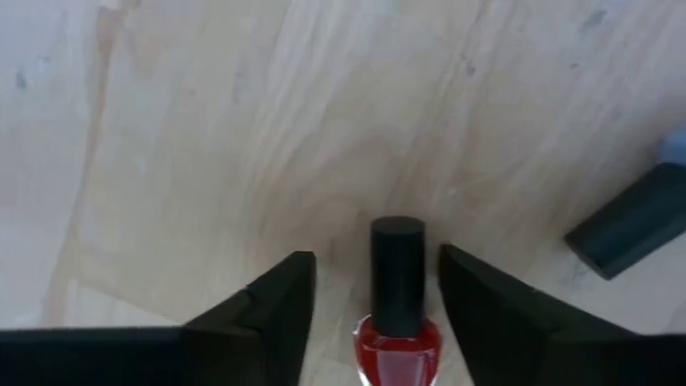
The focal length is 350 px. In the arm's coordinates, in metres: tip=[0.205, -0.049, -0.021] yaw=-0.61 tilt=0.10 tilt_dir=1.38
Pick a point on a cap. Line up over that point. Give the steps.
Cap: at (397, 231)
Where the gripper would land: (378, 257)
Offset right in the image ≈ 0.004 m
Offset up in the image ≈ 0.016 m
Image right, in the arm's axes = (cos(yaw), sin(yaw)) = (cos(-0.61), sin(-0.61)) = (0.820, -0.573)
Image up, in the arm's axes = (-sin(yaw), cos(yaw)) = (0.573, 0.820)
Move = offset right × image right + offset up × image up = 0.004 × (0.820, -0.573) + 0.016 × (0.573, 0.820) = (0.012, 0.011) m
Goal = tip + move = (0.205, -0.049) + (0.012, 0.011) = (0.217, -0.038) m
Length of the move = √(0.012² + 0.011²) = 0.016 m
Lined up before the move (within 0.02 m)? 0.016 < 0.02, so yes
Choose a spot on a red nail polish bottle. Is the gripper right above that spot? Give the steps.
Red nail polish bottle: at (397, 337)
Where the gripper would land: (378, 257)
Offset right in the image ≈ 0.004 m
Offset up in the image ≈ -0.012 m
Image right, in the arm's axes = (cos(yaw), sin(yaw)) = (cos(-0.61), sin(-0.61)) = (0.820, -0.573)
Image up, in the arm's axes = (-sin(yaw), cos(yaw)) = (0.573, 0.820)
Move = offset right × image right + offset up × image up = 0.004 × (0.820, -0.573) + (-0.012) × (0.573, 0.820) = (-0.004, -0.012) m
Goal = tip + move = (0.205, -0.049) + (-0.004, -0.012) = (0.201, -0.061) m
Length of the move = √((-0.004)² + (-0.012)²) = 0.013 m
Lined up (within 0.02 m)? 0.013 < 0.02, so yes
